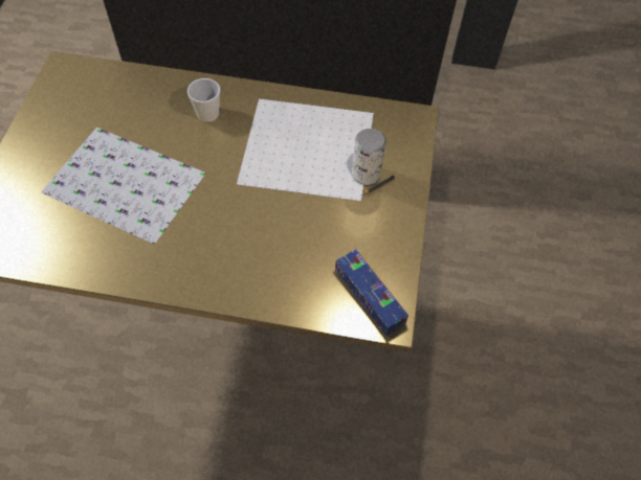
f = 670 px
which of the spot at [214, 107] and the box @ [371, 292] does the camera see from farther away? Between the box @ [371, 292] and the spot at [214, 107], the one that lies farther from the camera is the spot at [214, 107].
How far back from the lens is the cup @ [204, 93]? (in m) The cup @ [204, 93] lies at roughly 1.57 metres from the camera.
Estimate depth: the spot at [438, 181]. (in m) The estimated depth of the spot at [438, 181] from the camera is 2.58 metres.
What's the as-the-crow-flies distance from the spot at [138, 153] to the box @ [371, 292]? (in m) The segment joining the spot at [138, 153] and the box @ [371, 292] has a length of 0.64 metres.
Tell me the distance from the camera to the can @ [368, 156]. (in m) The depth of the can @ [368, 156] is 1.40 metres.
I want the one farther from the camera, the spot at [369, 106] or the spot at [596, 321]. Of the spot at [369, 106] and the spot at [596, 321], the one with the larger depth is the spot at [596, 321].
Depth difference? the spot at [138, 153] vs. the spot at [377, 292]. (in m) The camera's distance to the spot at [138, 153] is greater than its distance to the spot at [377, 292] by 0.21 metres.
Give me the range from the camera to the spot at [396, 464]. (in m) In this image, the depth of the spot at [396, 464] is roughly 2.02 metres.
